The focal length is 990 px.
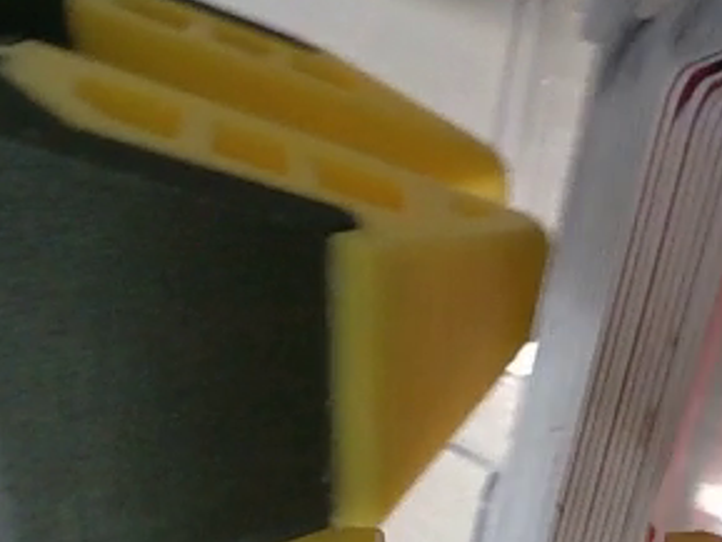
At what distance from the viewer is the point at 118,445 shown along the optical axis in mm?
93

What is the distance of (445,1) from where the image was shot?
0.19 metres

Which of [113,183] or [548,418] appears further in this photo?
[548,418]

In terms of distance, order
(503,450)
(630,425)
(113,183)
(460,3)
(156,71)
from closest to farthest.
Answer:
1. (113,183)
2. (630,425)
3. (156,71)
4. (460,3)
5. (503,450)

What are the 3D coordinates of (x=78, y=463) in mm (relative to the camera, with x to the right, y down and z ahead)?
(-25, 17, 93)

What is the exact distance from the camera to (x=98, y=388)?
90 mm

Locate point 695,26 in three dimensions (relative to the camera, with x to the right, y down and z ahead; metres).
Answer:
(0.034, -0.025, 0.095)

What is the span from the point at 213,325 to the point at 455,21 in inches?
4.75

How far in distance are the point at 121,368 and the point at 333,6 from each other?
0.444 feet

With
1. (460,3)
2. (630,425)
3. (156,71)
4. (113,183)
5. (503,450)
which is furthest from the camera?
(503,450)

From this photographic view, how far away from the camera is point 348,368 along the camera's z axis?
3.61 inches

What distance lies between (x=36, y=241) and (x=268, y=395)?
24mm

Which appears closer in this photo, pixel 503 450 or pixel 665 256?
pixel 665 256

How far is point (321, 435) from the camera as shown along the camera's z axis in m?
0.09

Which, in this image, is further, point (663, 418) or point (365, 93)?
point (365, 93)

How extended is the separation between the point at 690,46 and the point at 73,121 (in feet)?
0.19

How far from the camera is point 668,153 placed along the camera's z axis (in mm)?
95

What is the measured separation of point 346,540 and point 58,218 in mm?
36

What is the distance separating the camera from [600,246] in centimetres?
10.7

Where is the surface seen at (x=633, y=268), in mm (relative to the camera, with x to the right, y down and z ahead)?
(28, 0, 100)

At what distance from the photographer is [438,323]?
9.9 centimetres

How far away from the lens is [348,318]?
0.294 feet

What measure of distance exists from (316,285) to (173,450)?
0.068 ft
